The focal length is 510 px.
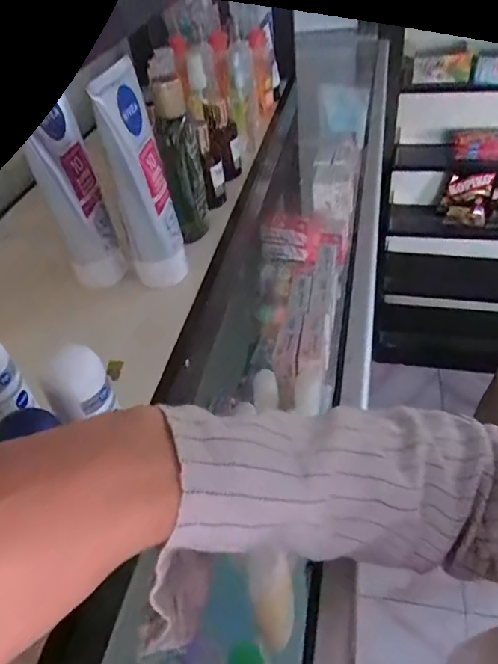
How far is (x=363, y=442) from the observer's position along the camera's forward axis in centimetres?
23.3

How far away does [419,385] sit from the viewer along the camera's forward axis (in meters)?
1.883

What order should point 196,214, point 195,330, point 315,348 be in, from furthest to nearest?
point 315,348, point 196,214, point 195,330

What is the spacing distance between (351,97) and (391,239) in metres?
0.512

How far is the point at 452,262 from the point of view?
65.08 inches

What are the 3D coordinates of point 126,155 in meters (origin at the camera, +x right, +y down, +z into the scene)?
(-0.093, -0.133, 0.386)

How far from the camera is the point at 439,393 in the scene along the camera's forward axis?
1877mm

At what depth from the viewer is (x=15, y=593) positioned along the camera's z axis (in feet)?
0.485

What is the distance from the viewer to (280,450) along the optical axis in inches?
7.95

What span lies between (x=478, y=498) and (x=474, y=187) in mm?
1367

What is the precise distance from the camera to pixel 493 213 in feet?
4.767

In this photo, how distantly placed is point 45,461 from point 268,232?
858 mm

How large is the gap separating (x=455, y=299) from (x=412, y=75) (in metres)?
0.789

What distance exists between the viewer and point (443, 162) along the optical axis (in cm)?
138.6

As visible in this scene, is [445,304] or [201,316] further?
[445,304]

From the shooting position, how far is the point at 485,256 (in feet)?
5.280

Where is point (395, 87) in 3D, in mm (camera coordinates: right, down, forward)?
(402, -674, 1403)

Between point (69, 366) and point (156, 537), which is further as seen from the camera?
point (69, 366)

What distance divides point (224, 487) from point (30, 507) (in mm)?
62

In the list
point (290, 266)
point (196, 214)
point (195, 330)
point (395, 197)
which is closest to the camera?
point (195, 330)

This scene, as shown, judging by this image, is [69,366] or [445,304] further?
[445,304]

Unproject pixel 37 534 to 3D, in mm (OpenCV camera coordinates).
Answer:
(-62, 59, 149)

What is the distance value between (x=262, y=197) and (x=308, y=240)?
0.118 metres
